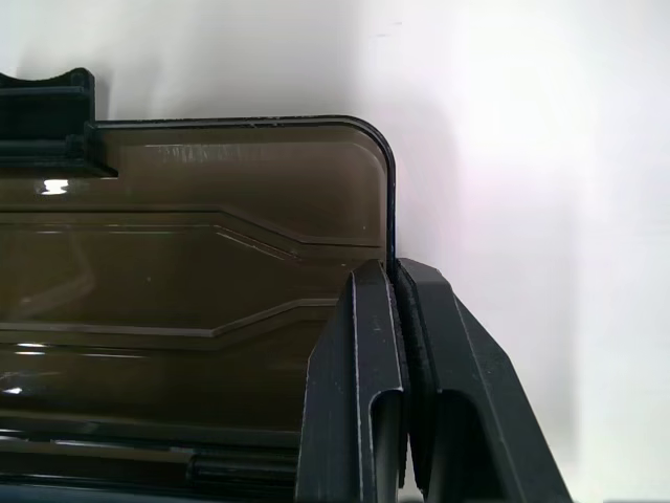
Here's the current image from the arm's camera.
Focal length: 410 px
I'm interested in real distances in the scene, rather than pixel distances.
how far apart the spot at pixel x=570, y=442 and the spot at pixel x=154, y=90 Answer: 15.5 centimetres
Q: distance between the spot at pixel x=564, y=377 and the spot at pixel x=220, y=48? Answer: 13.8 centimetres
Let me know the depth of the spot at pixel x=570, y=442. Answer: 10.5 centimetres
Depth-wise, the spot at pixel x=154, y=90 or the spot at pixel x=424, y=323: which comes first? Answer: the spot at pixel x=424, y=323
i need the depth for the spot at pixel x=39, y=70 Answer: 13.2 centimetres
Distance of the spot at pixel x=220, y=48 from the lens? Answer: 13.0 centimetres
